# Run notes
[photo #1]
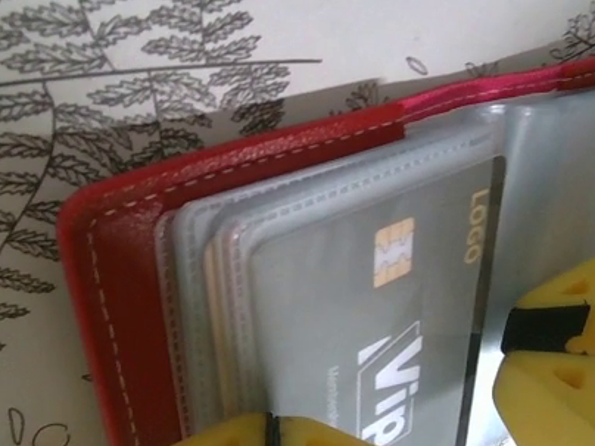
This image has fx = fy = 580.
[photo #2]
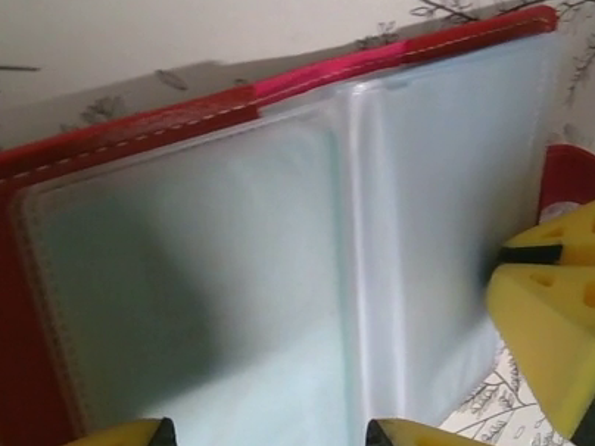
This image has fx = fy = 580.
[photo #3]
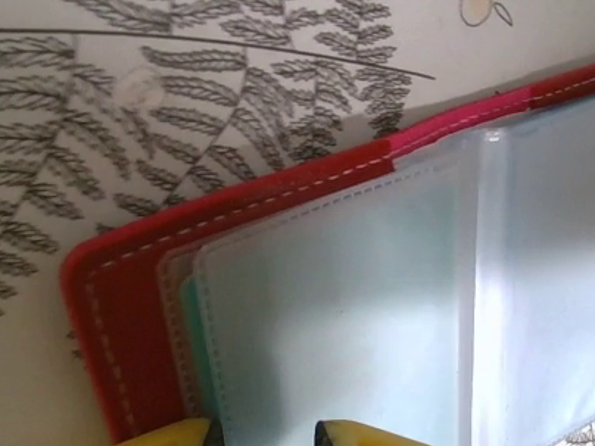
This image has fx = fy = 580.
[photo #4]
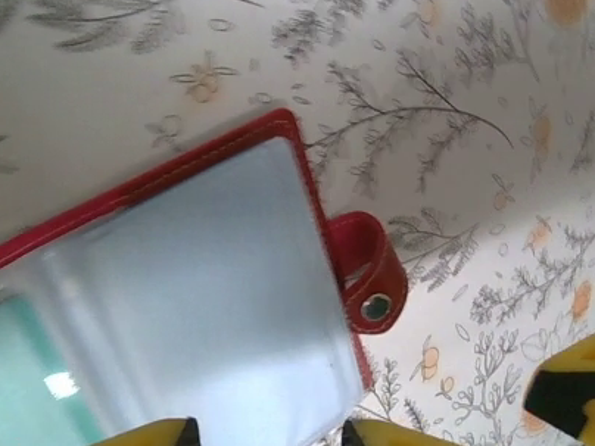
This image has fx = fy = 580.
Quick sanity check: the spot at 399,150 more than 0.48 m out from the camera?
no
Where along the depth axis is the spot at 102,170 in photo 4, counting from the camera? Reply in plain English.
Judging by eye, the spot at 102,170 in photo 4 is 0.138 m from the camera.
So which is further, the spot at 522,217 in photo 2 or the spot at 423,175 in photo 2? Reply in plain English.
Given the spot at 522,217 in photo 2 and the spot at 423,175 in photo 2, the farther one from the lens is the spot at 522,217 in photo 2.
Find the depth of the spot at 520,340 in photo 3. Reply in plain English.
Relative to the camera, the spot at 520,340 in photo 3 sits at a depth of 0.137 m.
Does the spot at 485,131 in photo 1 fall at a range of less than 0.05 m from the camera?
no
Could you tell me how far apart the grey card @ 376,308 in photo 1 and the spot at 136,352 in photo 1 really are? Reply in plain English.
Taking depth into account, the grey card @ 376,308 in photo 1 and the spot at 136,352 in photo 1 are 0.041 m apart.
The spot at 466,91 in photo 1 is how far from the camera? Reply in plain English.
From the lens, the spot at 466,91 in photo 1 is about 0.105 m away.
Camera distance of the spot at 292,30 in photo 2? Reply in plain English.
The spot at 292,30 in photo 2 has a depth from the camera of 0.105 m.
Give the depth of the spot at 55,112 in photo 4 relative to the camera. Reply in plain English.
The spot at 55,112 in photo 4 has a depth from the camera of 0.129 m.
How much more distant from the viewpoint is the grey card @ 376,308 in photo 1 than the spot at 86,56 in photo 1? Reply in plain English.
Behind the spot at 86,56 in photo 1, at a greater camera distance, sits the grey card @ 376,308 in photo 1, by 0.031 m.
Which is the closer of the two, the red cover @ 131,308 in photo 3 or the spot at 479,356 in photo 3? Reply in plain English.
From the camera's viewpoint, the closer of the red cover @ 131,308 in photo 3 and the spot at 479,356 in photo 3 is the red cover @ 131,308 in photo 3.
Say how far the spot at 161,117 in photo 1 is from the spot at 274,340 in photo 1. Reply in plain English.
distance from the spot at 161,117 in photo 1 to the spot at 274,340 in photo 1 is roughly 0.037 m
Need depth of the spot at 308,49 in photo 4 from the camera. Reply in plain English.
Judging by eye, the spot at 308,49 in photo 4 is 0.173 m from the camera.
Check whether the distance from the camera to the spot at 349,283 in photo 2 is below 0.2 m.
yes
